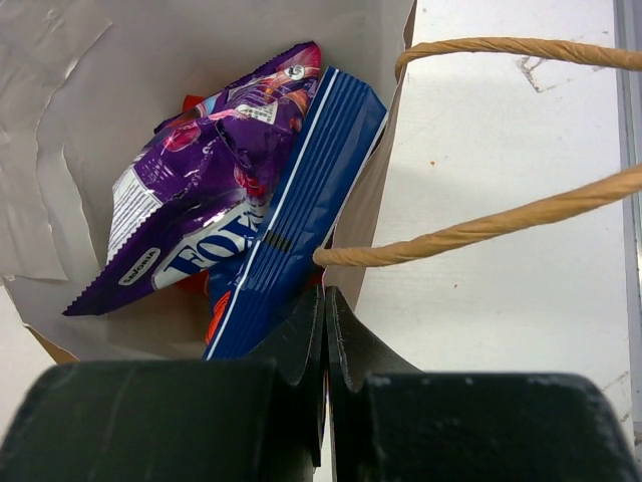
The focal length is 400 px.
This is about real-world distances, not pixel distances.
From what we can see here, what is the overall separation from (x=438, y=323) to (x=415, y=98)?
23.5cm

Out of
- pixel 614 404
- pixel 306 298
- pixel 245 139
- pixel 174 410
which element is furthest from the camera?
pixel 614 404

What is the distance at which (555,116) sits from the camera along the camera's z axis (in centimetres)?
41.3

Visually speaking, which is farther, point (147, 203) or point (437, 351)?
point (437, 351)

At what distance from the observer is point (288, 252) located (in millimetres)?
135

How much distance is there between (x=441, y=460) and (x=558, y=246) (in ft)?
1.395

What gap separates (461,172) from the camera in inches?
15.96

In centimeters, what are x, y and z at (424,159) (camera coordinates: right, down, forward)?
(9.9, -9.1, 40.9)

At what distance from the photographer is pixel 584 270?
38.8 centimetres

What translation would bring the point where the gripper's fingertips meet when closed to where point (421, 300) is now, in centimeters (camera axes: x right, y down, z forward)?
(9.2, 3.4, 23.7)

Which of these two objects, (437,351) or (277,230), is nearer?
(277,230)

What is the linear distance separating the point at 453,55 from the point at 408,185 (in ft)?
0.510

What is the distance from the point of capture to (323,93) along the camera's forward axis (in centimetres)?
13.9

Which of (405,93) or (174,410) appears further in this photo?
(405,93)

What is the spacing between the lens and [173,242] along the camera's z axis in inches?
6.47

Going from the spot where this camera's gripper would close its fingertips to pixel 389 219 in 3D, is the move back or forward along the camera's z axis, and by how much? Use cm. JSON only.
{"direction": "forward", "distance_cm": 25.1}

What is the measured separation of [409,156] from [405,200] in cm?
4.8

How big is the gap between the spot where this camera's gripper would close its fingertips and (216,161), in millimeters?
67

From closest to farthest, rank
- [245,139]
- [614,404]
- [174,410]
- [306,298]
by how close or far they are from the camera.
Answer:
1. [174,410]
2. [306,298]
3. [245,139]
4. [614,404]

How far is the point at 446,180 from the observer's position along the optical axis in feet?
1.327

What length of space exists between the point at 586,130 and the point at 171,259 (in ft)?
1.428

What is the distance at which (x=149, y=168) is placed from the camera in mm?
164

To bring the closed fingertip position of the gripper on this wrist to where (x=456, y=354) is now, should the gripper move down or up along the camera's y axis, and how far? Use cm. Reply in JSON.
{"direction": "down", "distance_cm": 8.5}

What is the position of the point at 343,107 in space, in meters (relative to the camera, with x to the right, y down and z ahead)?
(0.005, -0.048, 0.137)

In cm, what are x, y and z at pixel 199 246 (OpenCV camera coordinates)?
(-5.3, 0.0, 16.1)

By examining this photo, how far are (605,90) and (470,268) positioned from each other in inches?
9.64

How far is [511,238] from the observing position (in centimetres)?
39.4
